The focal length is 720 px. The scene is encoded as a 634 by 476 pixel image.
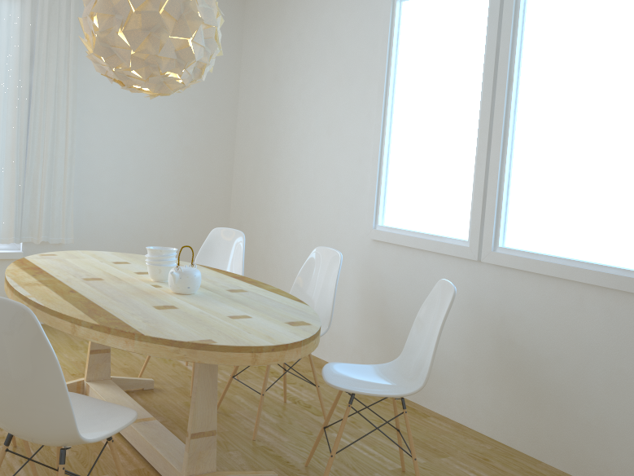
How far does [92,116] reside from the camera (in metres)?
5.35

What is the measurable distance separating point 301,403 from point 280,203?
185 centimetres

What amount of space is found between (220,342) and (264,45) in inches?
150

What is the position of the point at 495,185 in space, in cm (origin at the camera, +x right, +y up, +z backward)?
(92, 27, -375)

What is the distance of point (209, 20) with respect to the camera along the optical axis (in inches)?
120

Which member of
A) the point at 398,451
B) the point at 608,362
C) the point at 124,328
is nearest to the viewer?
the point at 124,328

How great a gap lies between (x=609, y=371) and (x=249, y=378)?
210cm

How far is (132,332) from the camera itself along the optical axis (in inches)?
96.2

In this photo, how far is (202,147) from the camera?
5908 millimetres

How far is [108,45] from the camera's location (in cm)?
296

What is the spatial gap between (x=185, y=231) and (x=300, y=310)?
308 centimetres

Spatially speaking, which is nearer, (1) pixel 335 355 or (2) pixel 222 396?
(2) pixel 222 396

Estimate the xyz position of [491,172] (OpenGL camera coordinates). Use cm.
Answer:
(90, 34, -377)

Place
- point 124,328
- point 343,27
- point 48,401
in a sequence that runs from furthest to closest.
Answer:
point 343,27 → point 124,328 → point 48,401

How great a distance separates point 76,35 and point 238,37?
1404 mm

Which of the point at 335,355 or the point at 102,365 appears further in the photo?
the point at 335,355

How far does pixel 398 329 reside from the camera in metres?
4.42

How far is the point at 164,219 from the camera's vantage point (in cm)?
580

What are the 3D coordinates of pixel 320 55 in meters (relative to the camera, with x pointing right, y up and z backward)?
(0.02, 1.30, -5.08)

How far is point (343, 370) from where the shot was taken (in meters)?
3.16

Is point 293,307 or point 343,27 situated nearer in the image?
point 293,307

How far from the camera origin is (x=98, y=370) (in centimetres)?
387

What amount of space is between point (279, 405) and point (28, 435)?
2.04m
